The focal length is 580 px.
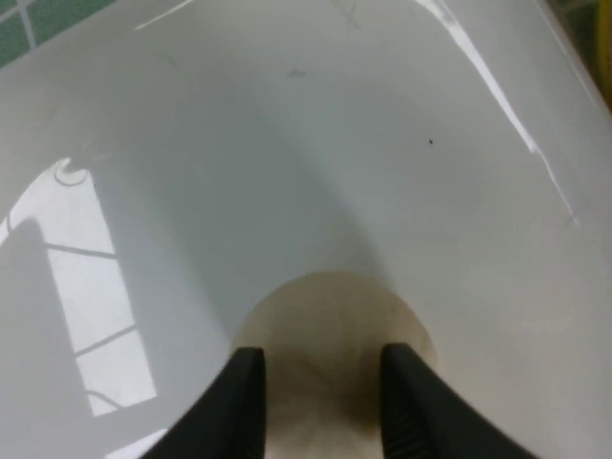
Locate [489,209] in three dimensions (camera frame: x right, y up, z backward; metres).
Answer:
(0.052, 0.006, -0.164)

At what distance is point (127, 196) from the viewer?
197 mm

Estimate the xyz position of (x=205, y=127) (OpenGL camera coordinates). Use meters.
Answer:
(-0.034, 0.034, -0.193)

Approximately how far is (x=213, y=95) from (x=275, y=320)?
0.310 feet

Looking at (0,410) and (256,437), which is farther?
(0,410)

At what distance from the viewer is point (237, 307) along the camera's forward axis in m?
0.181

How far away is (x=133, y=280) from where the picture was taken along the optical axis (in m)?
0.192

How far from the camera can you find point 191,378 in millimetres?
182

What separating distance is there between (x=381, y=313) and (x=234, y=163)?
0.077 meters

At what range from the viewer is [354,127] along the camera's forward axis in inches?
7.07

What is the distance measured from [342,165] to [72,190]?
9.7 cm

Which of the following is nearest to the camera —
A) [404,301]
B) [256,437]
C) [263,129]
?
[256,437]

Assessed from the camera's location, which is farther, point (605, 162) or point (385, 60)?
point (385, 60)

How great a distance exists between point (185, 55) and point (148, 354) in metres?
0.100

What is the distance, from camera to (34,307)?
7.89 inches

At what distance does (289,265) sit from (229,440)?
100mm

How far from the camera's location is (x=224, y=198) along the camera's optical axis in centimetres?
18.8

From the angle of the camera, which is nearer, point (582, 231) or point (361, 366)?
point (361, 366)

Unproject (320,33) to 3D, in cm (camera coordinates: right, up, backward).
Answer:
(0.5, 6.2, -18.5)

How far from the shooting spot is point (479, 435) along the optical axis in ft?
0.267

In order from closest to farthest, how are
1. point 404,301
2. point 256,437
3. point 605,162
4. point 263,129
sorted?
point 256,437 → point 605,162 → point 404,301 → point 263,129

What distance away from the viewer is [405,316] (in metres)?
0.160

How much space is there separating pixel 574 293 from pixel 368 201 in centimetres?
6.1
